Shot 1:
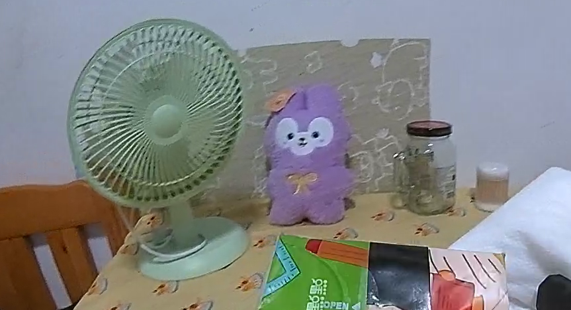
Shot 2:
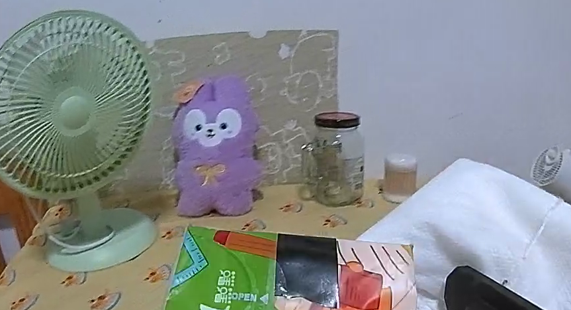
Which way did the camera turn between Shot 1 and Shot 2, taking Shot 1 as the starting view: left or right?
right
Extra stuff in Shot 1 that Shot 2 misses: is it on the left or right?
left
